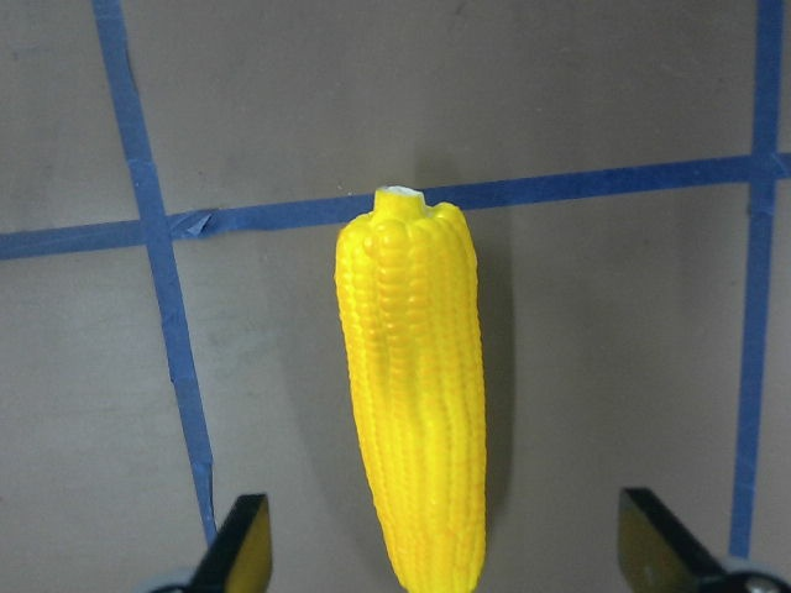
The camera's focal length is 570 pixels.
### How far in front of the tool tip does the corn located at (404, 258) sit along the approach axis, ignoring sideways offset? Answer in m.
0.026 meters

### Aligning with the corn located at (404, 258). Lateral correction? Vertical correction? Answer in m.
0.010 meters left; 0.068 meters up

